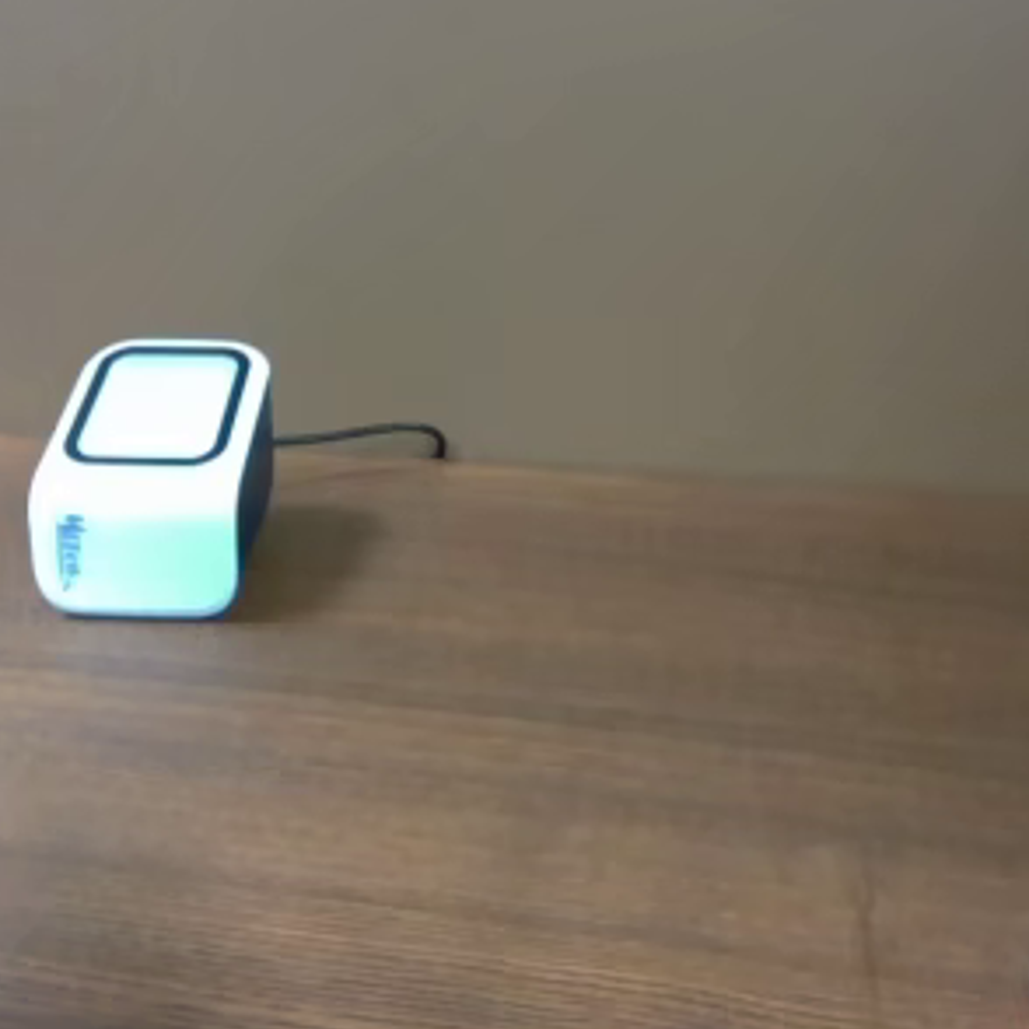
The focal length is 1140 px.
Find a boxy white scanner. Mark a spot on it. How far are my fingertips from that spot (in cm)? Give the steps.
Where the fingertips would meet: pixel (491, 913), depth ≈ 9.5 cm
Boxy white scanner: pixel (148, 488), depth ≈ 47.8 cm
Ahead = object depth - fingertip depth = 47.8 - 9.5 = 38.3 cm
Right of the fingertips ≈ -14.5 cm
Down from the fingertips ≈ -3.8 cm
Straight-line distance = sqrt(ahead^2 + right^2 + down^2) = sqrt(38.3^2 + (-14.5)^2 + (-3.8)^2) = 41.1 cm
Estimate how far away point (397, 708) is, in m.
0.439
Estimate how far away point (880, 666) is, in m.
0.473
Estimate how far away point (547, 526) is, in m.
0.583
